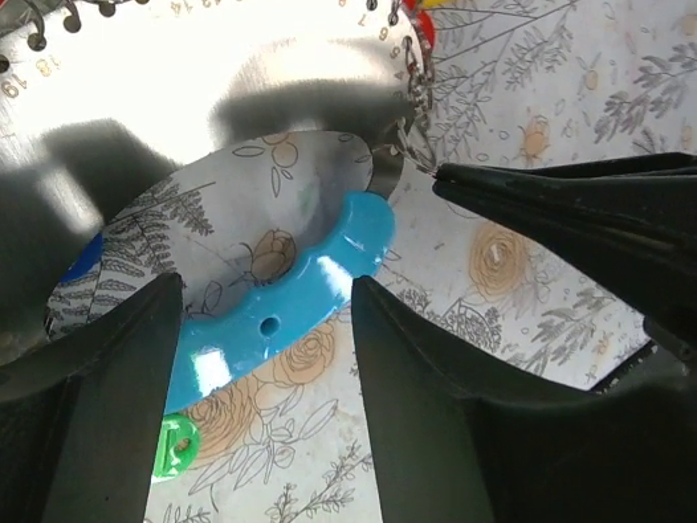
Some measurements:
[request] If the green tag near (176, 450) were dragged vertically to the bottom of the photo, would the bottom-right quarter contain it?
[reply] No
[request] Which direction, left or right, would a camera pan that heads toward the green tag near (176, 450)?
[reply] Left
